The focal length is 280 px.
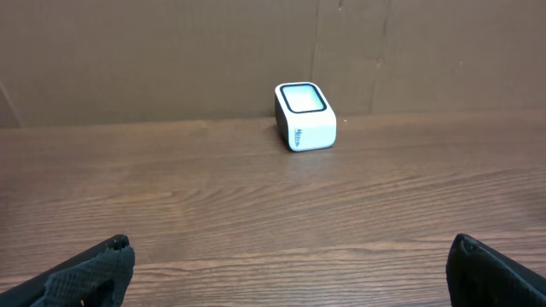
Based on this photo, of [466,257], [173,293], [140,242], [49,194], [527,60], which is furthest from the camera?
[527,60]

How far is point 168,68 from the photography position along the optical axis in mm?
566

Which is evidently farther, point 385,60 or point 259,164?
point 385,60

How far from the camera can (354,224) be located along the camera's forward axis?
0.338m

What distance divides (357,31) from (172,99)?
413 mm

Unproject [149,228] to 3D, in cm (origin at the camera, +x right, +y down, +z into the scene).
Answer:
(-14.9, 8.9, 33.0)

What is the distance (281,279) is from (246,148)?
0.882ft

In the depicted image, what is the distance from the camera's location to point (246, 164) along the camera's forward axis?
17.96 inches

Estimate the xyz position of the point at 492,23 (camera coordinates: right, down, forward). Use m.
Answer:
(0.461, -0.278, 0.580)

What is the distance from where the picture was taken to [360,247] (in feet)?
1.009

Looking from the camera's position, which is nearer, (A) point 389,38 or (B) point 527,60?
(A) point 389,38

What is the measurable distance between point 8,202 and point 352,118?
1.999 feet

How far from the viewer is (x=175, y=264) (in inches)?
11.25

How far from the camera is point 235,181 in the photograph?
1.363 ft

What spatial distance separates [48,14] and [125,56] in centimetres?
14.0

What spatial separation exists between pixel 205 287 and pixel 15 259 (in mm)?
208

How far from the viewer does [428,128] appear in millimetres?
581

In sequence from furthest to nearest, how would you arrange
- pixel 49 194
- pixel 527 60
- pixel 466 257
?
pixel 527 60 > pixel 49 194 > pixel 466 257

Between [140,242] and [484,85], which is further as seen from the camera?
[484,85]

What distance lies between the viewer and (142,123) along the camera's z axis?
1.944 feet

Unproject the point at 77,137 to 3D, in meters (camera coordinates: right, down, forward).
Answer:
(-0.385, -0.033, 0.535)

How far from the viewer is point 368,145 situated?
1.691 ft

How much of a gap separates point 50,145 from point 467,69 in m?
0.880
